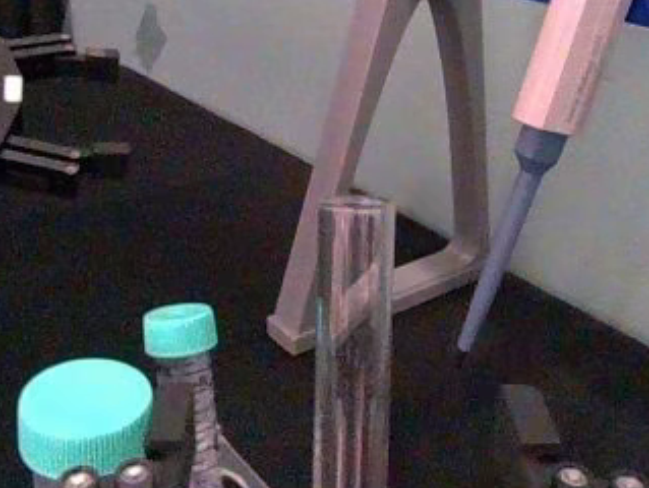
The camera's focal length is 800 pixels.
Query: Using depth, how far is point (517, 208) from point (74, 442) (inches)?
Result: 7.6 inches
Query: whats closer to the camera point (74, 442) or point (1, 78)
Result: Point (74, 442)
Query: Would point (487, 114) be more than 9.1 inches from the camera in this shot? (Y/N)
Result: Y
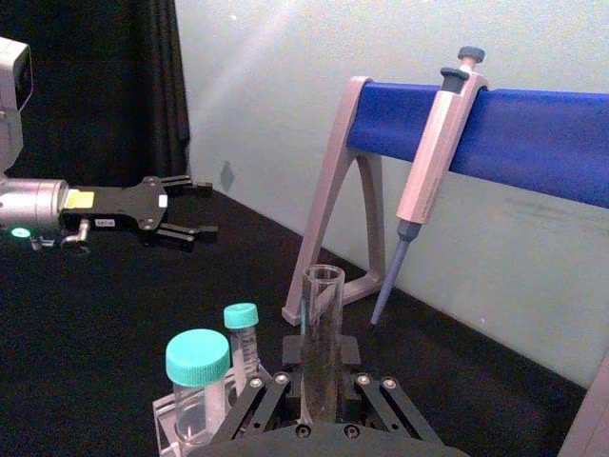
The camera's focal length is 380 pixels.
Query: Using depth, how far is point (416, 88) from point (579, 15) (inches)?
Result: 5.8 inches
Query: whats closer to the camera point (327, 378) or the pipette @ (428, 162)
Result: Point (327, 378)
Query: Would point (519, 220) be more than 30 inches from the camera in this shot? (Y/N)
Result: N
